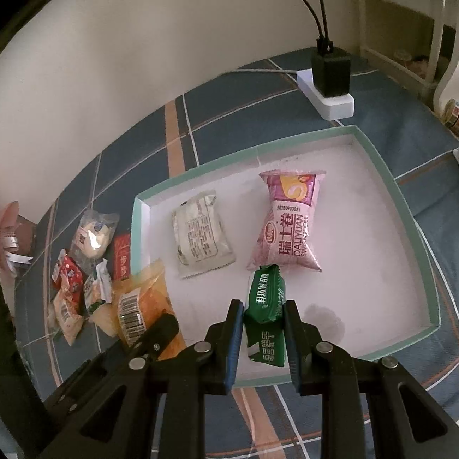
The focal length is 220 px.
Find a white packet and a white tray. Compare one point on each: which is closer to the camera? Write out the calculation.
White packet: pixel (204, 247), depth ≈ 21.7 cm
White tray: pixel (373, 302), depth ≈ 18.0 cm
Depths: 18.0 < 21.7
Closer: white tray
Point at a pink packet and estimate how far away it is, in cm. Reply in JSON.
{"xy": [282, 243], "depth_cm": 17.9}
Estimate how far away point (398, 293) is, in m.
0.174
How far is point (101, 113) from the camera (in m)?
0.309
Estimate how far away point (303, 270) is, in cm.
20.4
